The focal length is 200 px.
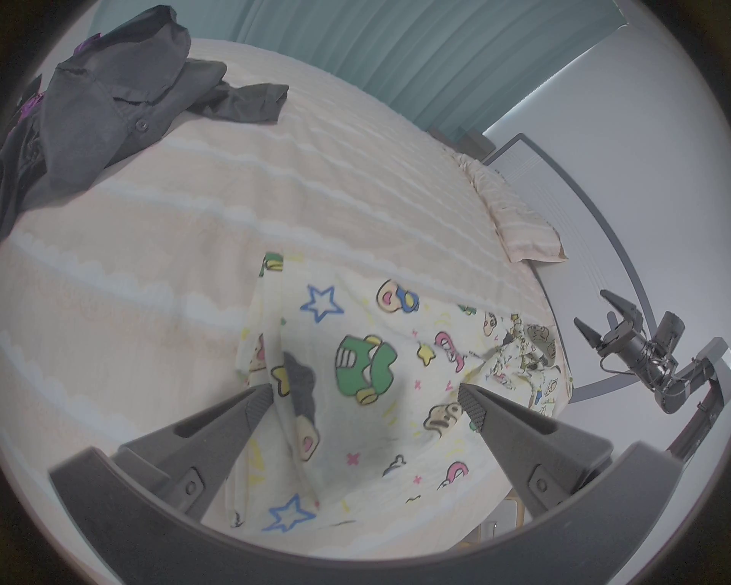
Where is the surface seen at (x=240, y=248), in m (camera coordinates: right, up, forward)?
(-0.088, 0.032, 0.124)

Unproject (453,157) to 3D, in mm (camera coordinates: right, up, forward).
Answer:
(455, 698, 845)

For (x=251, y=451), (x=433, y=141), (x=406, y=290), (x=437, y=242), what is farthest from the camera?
(x=433, y=141)

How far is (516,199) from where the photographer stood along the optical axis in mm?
782

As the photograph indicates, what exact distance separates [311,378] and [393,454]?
0.254 ft

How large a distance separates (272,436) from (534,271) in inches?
44.64

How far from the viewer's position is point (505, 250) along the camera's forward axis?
0.580 metres

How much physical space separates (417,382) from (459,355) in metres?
0.071

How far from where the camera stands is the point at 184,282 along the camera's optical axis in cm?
9.5

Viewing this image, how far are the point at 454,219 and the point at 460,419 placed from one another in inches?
14.73

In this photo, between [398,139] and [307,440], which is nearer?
[307,440]

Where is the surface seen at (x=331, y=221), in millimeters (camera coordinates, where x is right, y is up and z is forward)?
(-33, 69, 183)

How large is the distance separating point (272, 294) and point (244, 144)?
7.26 inches

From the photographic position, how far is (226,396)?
3.36 inches

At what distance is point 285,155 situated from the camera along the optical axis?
19.0 centimetres

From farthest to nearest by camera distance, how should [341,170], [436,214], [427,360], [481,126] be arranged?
[481,126]
[436,214]
[341,170]
[427,360]

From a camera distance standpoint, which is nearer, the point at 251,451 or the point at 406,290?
the point at 251,451

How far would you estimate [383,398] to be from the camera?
126 mm

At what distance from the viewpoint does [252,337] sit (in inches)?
4.22

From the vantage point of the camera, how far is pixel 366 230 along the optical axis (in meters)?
0.206

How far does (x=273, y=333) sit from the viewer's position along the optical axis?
0.114 meters

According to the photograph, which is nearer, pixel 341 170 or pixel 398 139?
pixel 341 170

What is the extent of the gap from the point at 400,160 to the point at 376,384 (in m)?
0.444
